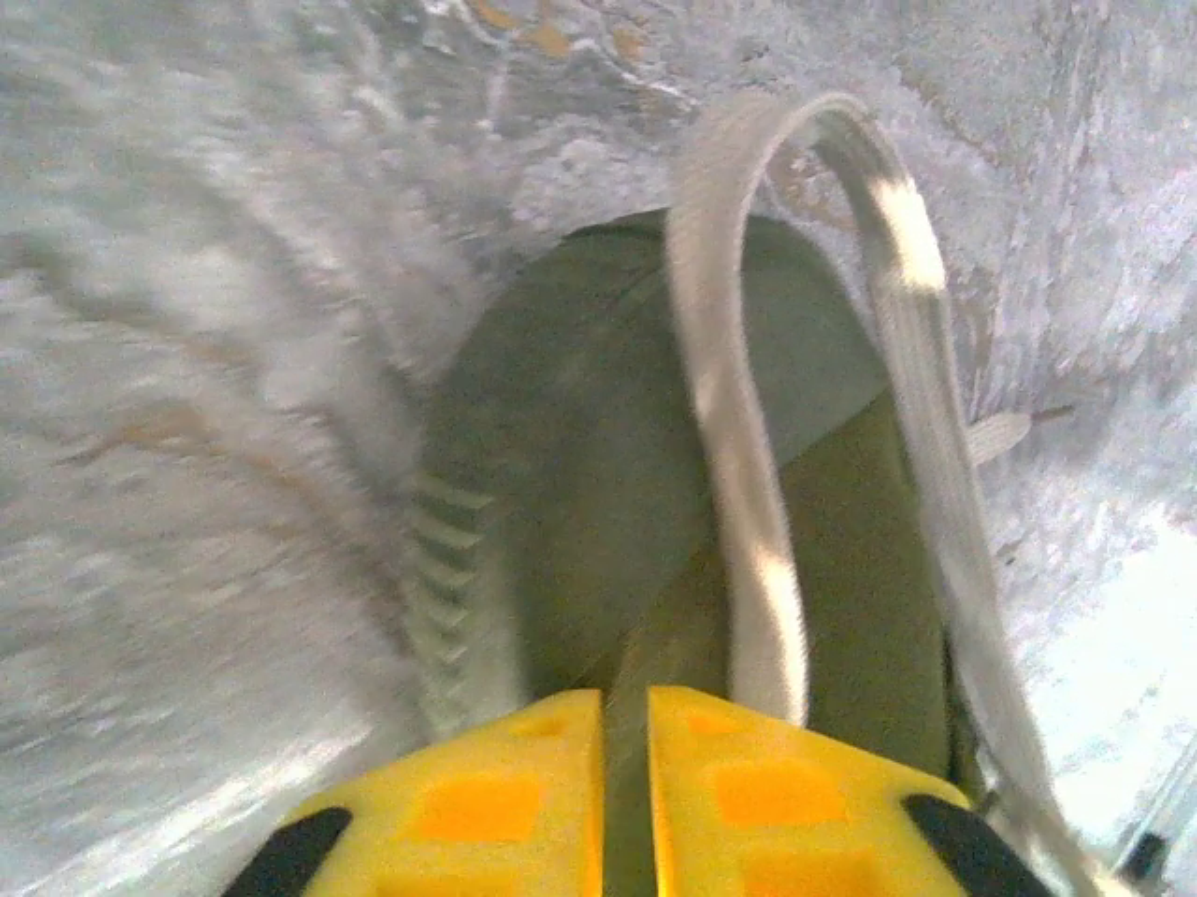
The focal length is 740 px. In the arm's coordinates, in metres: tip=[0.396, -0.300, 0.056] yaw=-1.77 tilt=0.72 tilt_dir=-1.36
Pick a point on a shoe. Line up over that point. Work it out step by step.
Shoe: at (599, 468)
Going straight down, the gripper lands at: (474, 626)
Offset right in the picture ≈ 0.002 m
Offset up in the picture ≈ 0.033 m
Picture right, in the arm's axes = (cos(yaw), sin(yaw)) = (cos(-1.77), sin(-1.77)) = (-0.198, -0.980)
Picture up, in the arm's axes = (-sin(yaw), cos(yaw)) = (0.980, -0.198)
Move = offset right * picture right + offset up * picture up = 0.002 * (-0.198, -0.980) + 0.033 * (0.980, -0.198) = (0.032, -0.008) m
Goal = tip + move = (0.396, -0.300) + (0.032, -0.008) = (0.428, -0.308) m
Length of the move = sqrt(0.032^2 + (-0.008)^2) = 0.033 m
Lined up to begin with (within 0.02 m)? 0.033 >= 0.02, so no
